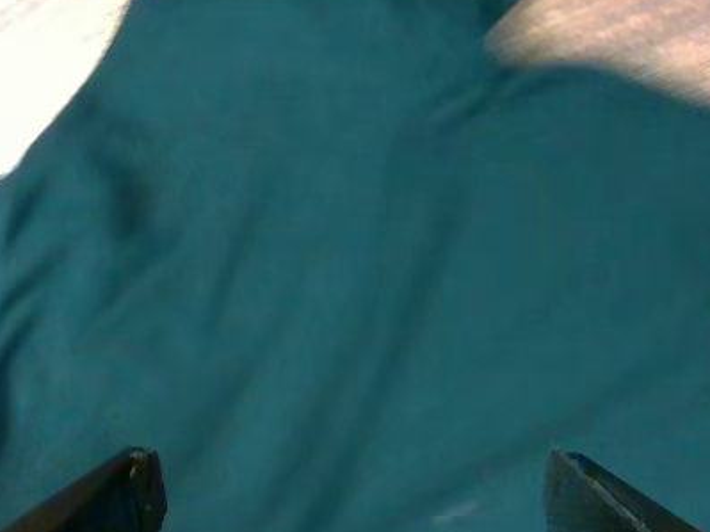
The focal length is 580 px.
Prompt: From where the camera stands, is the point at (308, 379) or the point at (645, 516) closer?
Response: point at (645, 516)

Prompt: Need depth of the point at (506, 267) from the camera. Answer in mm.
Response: 252

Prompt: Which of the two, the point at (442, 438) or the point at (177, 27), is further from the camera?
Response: point at (177, 27)

